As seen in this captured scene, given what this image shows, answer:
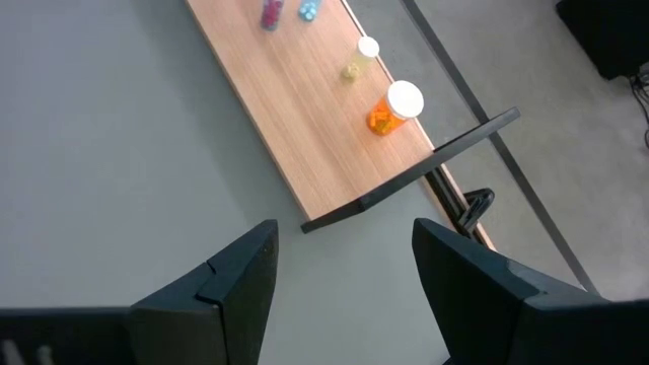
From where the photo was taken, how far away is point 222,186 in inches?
15.46

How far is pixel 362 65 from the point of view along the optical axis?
1.298ft

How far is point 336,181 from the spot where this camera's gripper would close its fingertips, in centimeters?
28.0

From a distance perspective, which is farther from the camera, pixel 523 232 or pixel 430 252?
pixel 523 232

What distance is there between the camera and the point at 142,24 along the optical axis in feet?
1.351

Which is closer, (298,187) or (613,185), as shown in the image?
(298,187)

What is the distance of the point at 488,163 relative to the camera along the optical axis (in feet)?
5.122

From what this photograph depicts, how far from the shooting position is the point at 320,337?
38.4 centimetres

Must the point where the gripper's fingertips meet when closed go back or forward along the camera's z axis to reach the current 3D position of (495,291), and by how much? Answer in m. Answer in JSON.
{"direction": "back", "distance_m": 0.044}

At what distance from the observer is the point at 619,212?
5.707 feet

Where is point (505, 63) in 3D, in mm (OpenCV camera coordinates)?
(995, -634, 1758)

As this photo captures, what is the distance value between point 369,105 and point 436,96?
1.266 metres

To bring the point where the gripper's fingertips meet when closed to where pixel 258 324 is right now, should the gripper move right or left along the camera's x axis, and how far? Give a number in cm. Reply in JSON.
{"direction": "left", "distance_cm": 2.6}

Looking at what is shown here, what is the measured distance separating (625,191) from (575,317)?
238.9cm

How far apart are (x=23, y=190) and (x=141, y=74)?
0.574 ft

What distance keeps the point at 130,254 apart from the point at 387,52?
4.780ft

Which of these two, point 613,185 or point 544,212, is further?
point 613,185

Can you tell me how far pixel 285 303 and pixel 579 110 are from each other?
2.165 metres

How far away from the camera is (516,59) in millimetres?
1788

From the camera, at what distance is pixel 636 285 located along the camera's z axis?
1.648 meters

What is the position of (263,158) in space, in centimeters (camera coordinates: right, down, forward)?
(-7.2, -2.8, 41.5)

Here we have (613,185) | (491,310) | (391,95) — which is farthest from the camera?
(613,185)

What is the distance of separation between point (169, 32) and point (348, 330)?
43.4 cm

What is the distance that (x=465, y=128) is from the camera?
1563mm

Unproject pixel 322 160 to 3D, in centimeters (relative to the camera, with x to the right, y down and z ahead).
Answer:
(0.3, -2.4, 39.0)

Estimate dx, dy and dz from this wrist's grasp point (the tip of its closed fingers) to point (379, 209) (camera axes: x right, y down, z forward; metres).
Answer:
(0.069, 0.019, 0.333)

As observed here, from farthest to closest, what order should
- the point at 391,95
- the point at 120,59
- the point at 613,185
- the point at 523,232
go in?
the point at 613,185 > the point at 523,232 > the point at 120,59 > the point at 391,95
